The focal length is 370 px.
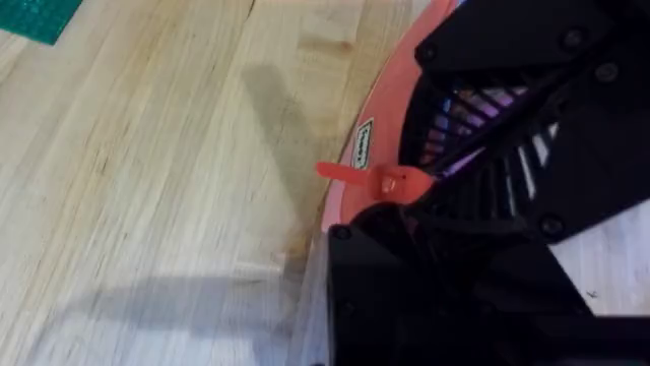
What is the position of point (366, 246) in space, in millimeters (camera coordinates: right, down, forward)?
(18, 24, 151)

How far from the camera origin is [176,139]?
0.259 metres

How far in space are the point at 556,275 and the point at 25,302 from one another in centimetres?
27.0

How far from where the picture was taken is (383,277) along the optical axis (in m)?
0.139

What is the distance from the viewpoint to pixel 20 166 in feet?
0.768

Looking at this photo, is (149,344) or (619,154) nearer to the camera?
(619,154)

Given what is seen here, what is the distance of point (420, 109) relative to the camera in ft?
0.565

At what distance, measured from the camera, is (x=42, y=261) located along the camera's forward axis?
0.219 meters

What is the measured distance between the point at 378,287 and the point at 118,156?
7.92 inches

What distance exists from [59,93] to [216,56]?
0.362ft

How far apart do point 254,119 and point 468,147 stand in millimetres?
174

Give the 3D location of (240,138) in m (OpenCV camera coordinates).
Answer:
(-0.059, -0.035, 0.269)

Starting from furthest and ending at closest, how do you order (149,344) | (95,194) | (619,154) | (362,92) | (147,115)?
(362,92) > (147,115) > (95,194) > (149,344) > (619,154)

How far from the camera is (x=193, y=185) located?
25.1 centimetres

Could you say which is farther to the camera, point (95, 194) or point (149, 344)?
point (95, 194)

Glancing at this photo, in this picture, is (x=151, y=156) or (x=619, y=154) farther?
(x=151, y=156)

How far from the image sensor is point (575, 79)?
0.365ft

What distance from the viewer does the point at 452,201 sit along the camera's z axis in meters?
0.162

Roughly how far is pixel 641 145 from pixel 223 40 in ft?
0.899

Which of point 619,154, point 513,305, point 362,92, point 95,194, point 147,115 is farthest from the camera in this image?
point 362,92

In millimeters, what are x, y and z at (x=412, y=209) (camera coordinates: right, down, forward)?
(40, 10, 164)

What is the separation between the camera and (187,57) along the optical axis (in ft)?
0.923

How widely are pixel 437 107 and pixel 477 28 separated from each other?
0.035 m
